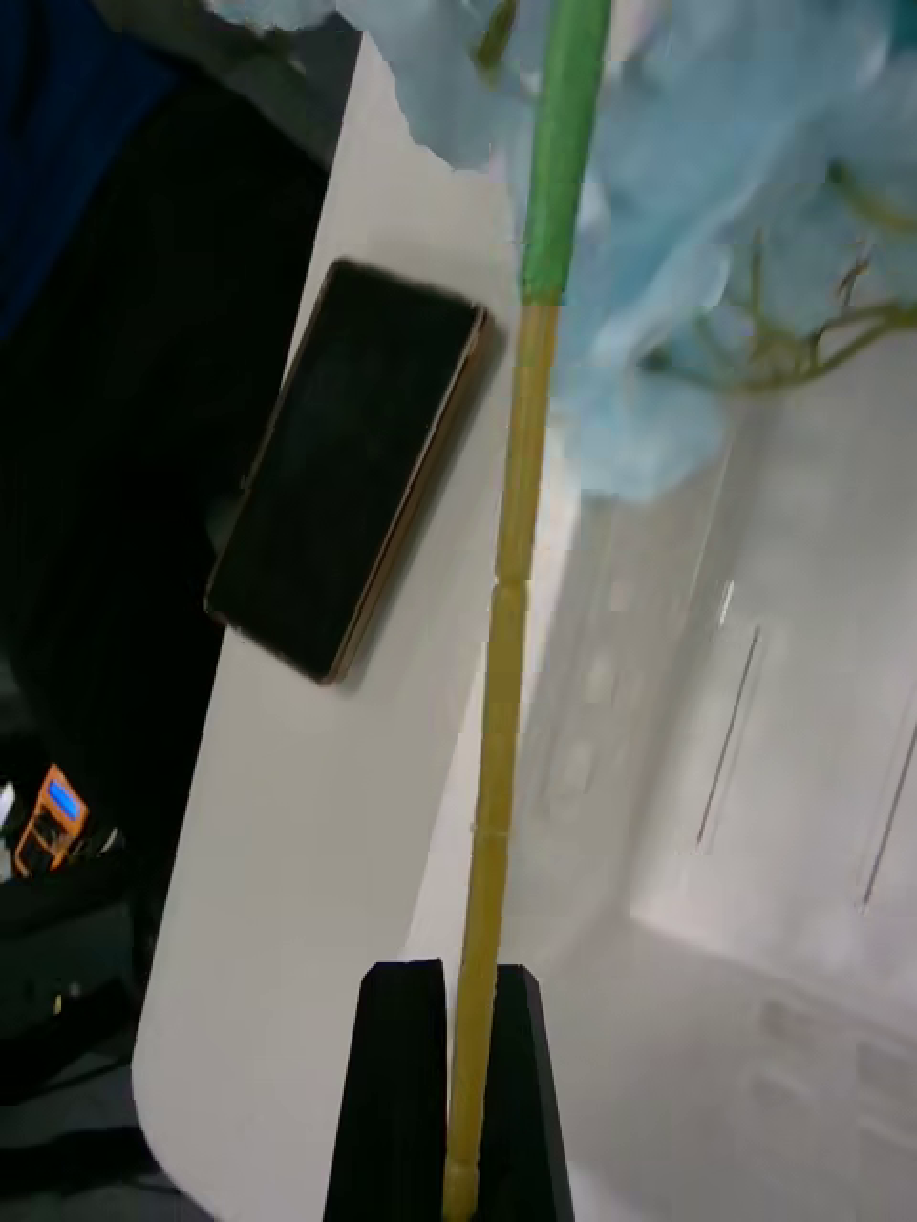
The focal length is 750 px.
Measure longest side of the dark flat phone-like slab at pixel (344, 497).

16.2 centimetres

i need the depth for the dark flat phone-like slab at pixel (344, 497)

30.7 centimetres

